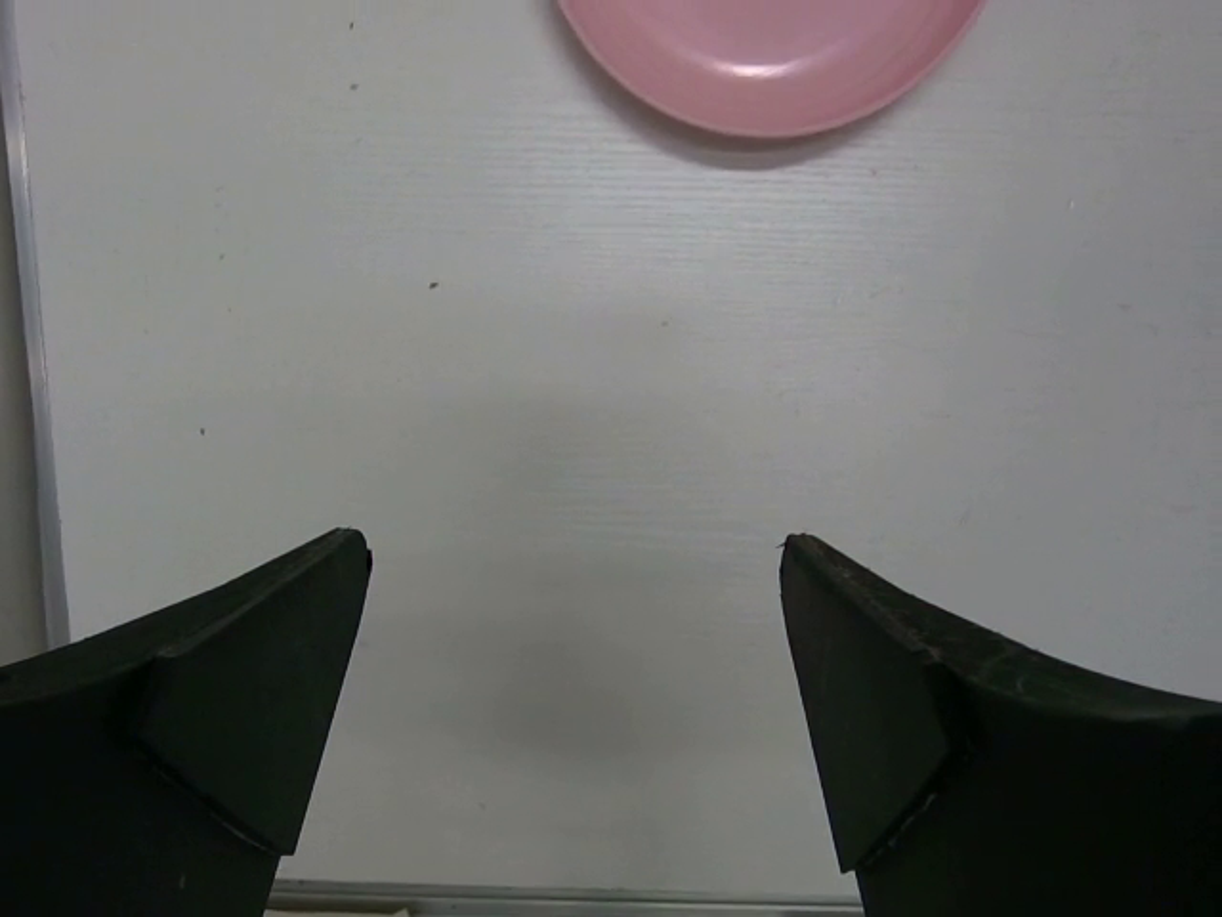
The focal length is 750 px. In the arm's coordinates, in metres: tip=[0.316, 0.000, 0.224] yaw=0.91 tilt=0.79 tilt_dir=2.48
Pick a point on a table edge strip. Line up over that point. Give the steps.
Table edge strip: pixel (29, 344)
Spot straight below the gripper: (590, 459)
Error right in the image: about -0.274 m
Error up in the image: about 0.056 m
Image right, in the arm's axes = (cos(yaw), sin(yaw)) = (cos(0.91), sin(0.91)) = (0.614, 0.790)
Image up, in the arm's axes = (-sin(yaw), cos(yaw)) = (-0.790, 0.614)
Move = error right * image right + error up * image up = -0.274 * (0.614, 0.790) + 0.056 * (-0.790, 0.614) = (-0.212, -0.182) m
New position = tip + move = (0.316, 0.000) + (-0.212, -0.182) = (0.104, -0.182) m
Length of the move = sqrt((-0.212)^2 + (-0.182)^2) = 0.279 m
Lined up already (within 0.02 m)? 0.279 >= 0.02, so no
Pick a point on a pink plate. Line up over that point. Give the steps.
Pink plate: pixel (768, 58)
Spot straight below the gripper: (590, 459)
Error right in the image: about 0.079 m
Error up in the image: about 0.179 m
Image right, in the arm's axes = (cos(yaw), sin(yaw)) = (cos(0.91), sin(0.91)) = (0.614, 0.790)
Image up, in the arm's axes = (-sin(yaw), cos(yaw)) = (-0.790, 0.614)
Move = error right * image right + error up * image up = 0.079 * (0.614, 0.790) + 0.179 * (-0.790, 0.614) = (-0.093, 0.172) m
New position = tip + move = (0.316, 0.000) + (-0.093, 0.172) = (0.223, 0.172) m
Length of the move = sqrt((-0.093)^2 + 0.172^2) = 0.196 m
Lined up already (within 0.02 m)? 0.196 >= 0.02, so no
